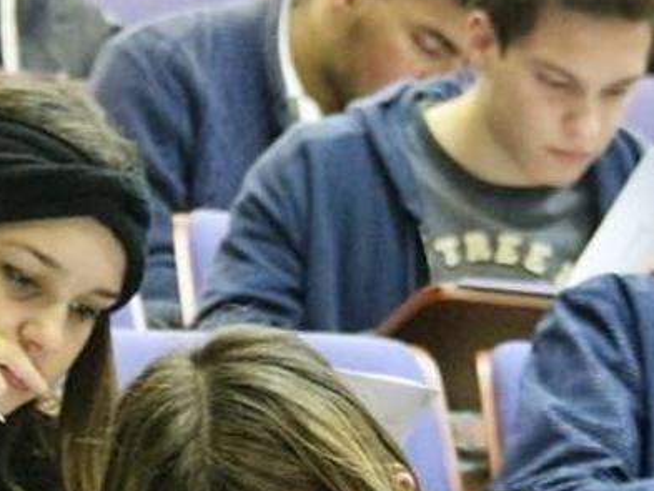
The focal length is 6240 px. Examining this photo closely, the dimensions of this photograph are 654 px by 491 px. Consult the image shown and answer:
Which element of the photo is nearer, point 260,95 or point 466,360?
point 466,360

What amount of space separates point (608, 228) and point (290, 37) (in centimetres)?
136

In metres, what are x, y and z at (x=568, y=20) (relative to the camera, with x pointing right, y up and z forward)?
(0.26, 0.25, 6.86)

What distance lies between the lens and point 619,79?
6.92 m

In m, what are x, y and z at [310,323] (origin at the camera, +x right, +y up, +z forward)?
(-0.02, -0.09, 6.93)

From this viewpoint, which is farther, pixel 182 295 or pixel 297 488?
pixel 182 295

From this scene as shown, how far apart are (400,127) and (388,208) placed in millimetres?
122

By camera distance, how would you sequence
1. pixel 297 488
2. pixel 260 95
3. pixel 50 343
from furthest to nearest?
pixel 260 95 > pixel 50 343 > pixel 297 488

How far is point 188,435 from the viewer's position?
153 inches

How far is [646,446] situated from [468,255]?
93 cm

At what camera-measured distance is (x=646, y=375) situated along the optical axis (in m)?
6.05

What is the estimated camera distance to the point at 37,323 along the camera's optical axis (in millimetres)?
4953

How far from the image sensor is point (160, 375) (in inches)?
156

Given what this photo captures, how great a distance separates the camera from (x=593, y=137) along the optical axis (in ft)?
22.7

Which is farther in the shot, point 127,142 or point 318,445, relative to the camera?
point 127,142

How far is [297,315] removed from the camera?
22.4 ft

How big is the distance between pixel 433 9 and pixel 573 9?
799 millimetres

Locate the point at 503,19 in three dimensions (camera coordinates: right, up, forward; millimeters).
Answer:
(195, 251, 6929)

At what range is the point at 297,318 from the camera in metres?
6.84

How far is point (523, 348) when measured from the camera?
6.25 metres

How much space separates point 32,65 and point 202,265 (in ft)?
4.47

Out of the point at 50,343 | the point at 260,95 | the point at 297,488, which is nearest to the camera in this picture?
the point at 297,488

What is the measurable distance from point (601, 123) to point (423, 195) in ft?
0.73
